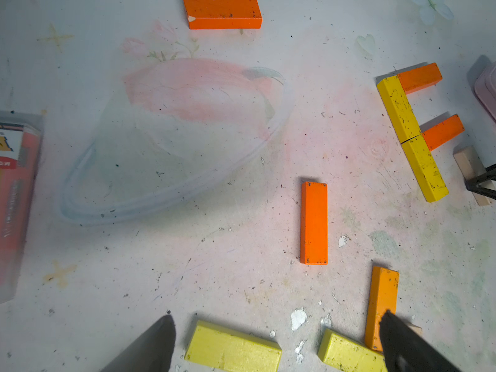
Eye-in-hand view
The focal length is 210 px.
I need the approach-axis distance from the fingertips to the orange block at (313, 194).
15.5 cm
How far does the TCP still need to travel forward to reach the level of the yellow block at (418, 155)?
22.4 cm
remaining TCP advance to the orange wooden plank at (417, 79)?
29.3 cm
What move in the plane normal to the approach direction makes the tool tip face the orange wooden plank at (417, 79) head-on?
right: 21.0 cm / up: 9.4 cm
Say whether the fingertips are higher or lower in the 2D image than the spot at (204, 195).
lower
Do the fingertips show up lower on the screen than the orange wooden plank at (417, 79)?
yes
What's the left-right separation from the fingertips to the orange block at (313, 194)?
right: 4.1 cm
